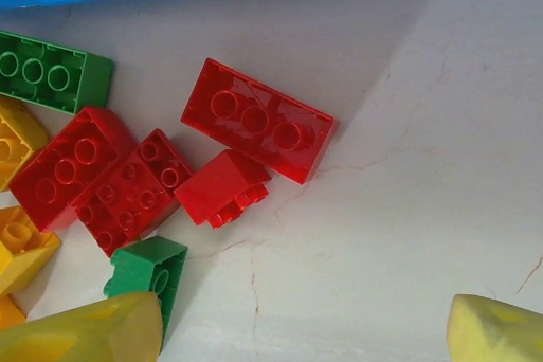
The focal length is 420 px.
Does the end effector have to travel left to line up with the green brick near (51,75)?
yes
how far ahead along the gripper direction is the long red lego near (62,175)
About 11.3 centimetres along the axis.
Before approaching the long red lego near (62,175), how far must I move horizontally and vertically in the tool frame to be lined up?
Shift 12.2 centimetres left and 2.6 centimetres down.
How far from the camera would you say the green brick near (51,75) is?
It's roughly 20.6 centimetres from the lens.
